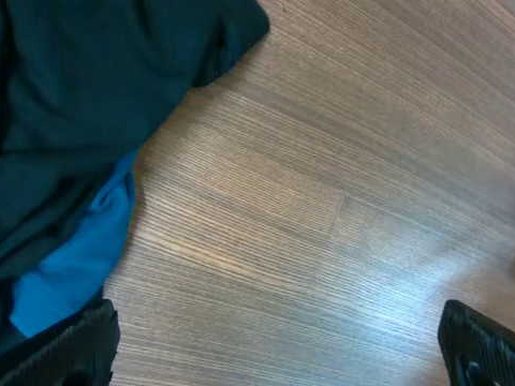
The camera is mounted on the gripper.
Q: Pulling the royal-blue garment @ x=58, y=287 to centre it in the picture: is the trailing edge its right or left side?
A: left
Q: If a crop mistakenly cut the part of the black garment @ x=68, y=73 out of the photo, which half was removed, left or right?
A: left
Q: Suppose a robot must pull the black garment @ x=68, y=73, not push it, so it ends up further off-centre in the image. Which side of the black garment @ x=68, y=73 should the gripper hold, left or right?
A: left
